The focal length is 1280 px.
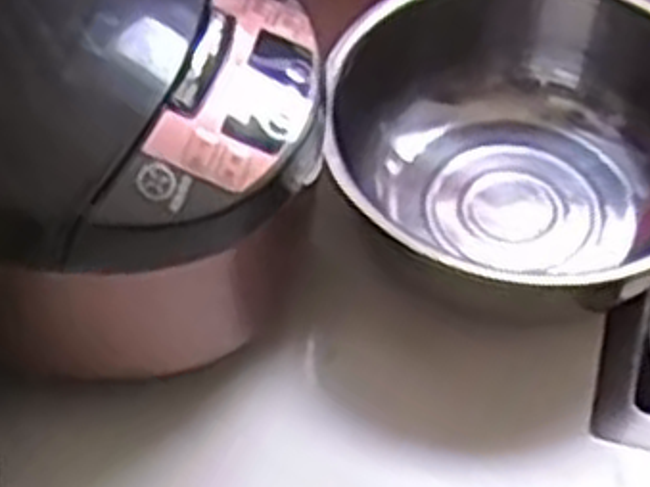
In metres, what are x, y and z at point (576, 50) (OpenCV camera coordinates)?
(0.175, -0.134, 0.913)

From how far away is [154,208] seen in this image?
0.64 meters

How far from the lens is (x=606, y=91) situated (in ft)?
3.00

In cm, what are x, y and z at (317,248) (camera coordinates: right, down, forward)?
(-0.5, 0.3, 84.7)

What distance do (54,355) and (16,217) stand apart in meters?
0.15

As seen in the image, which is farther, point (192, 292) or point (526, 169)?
point (526, 169)

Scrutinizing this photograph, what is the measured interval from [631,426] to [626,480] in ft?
0.12

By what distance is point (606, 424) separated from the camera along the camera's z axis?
809mm

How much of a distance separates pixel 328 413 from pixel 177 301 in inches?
4.66

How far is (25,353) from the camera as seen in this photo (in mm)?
761

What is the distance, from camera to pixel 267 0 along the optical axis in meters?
0.72

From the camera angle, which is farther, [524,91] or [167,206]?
[524,91]

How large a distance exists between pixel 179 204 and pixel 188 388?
0.555 ft

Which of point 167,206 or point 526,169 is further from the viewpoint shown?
point 526,169

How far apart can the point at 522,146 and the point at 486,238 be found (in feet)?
0.27

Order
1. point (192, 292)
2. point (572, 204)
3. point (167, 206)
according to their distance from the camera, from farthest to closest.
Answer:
point (572, 204)
point (192, 292)
point (167, 206)

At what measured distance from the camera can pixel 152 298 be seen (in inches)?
29.60

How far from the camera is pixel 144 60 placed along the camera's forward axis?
80.7 cm

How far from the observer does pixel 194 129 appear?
25.89 inches

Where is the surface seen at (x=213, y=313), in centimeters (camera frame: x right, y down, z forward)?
(-6.5, 4.1, 74.8)

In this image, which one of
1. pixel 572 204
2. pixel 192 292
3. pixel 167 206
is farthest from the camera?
pixel 572 204

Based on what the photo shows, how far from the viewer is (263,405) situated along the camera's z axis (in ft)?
2.54

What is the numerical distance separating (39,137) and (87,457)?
0.677 ft
